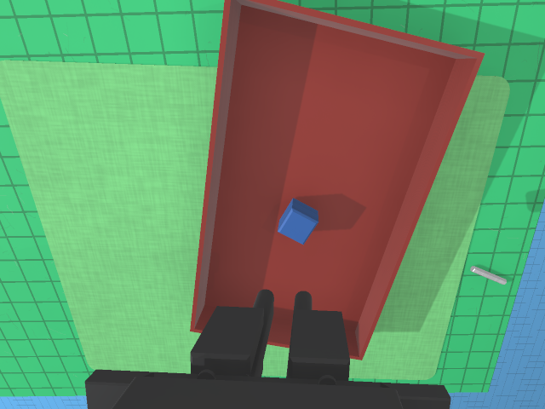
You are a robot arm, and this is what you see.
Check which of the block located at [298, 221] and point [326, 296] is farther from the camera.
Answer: Point [326, 296] is the farther one.
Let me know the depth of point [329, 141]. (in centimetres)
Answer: Depth: 21.2 cm.
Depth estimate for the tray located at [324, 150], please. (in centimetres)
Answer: 21.5 cm.
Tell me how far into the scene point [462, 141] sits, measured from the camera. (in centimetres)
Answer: About 20.5 cm from the camera.
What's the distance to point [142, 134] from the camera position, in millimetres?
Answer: That's 227 mm.
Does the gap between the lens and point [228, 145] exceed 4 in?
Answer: Yes.
